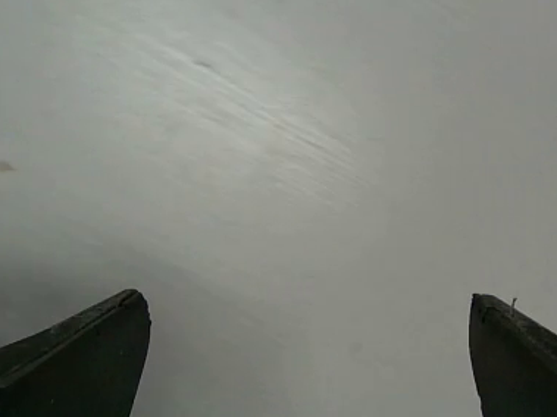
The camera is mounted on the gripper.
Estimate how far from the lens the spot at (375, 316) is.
approx. 322mm
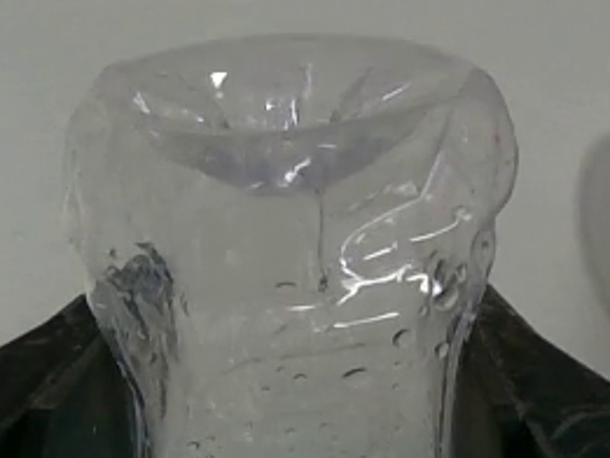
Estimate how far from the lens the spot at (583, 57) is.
approx. 605mm
